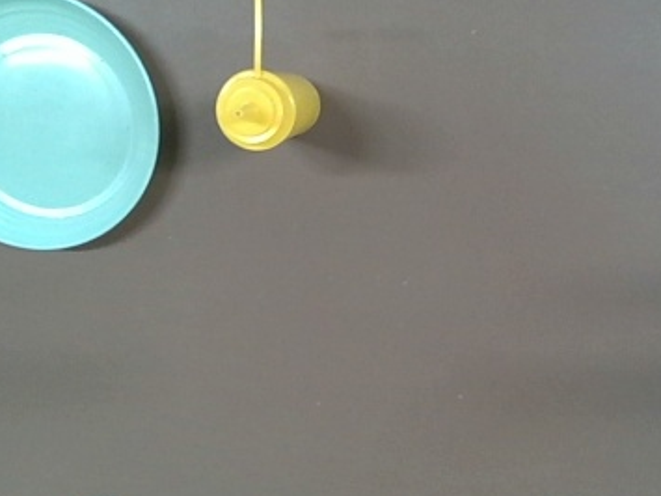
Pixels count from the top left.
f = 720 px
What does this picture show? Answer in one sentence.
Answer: A yellow squeeze bottle and part of an empty mint-green plate sit on a plain grey-brown surface, seen from above.
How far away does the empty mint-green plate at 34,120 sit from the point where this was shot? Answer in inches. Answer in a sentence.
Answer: From the viewpoint of this photo, the empty mint-green plate at 34,120 is 23.2 inches away.
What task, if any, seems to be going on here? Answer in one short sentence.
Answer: No task is clearly under way; a bottle and an empty plate are just sitting on the surface.
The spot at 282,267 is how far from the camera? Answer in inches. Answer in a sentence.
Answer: In this image, the depth of the spot at 282,267 is roughly 23.5 inches.
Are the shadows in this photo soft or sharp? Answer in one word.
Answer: Soft
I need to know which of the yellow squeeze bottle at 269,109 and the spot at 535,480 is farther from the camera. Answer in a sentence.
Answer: Seen from the camera, of the yellow squeeze bottle at 269,109 and the spot at 535,480 the further one is the spot at 535,480.
